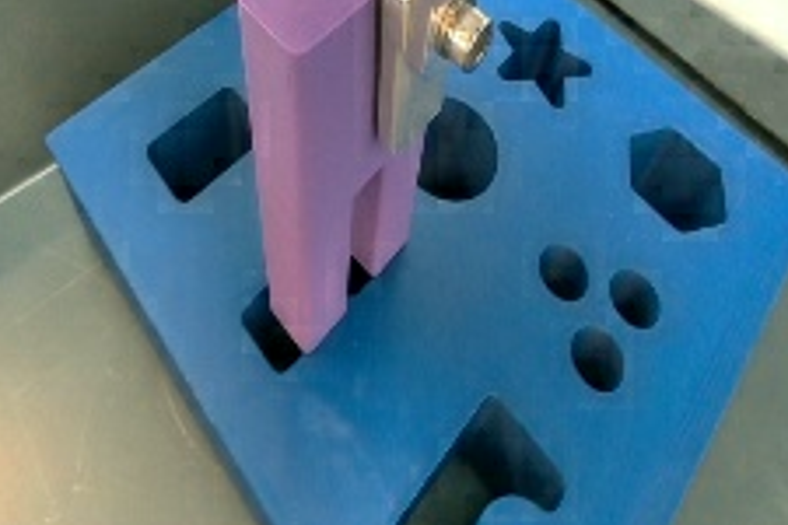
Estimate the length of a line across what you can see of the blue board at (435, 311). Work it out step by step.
Actual size ≈ 23.7 cm
Opposite edges: (222, 440), (735, 131)
Size in the image = √((735 − 222)² + (440 − 131)²) = 599 px
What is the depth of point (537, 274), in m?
0.202
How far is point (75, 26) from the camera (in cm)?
25.9
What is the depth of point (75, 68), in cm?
26.6
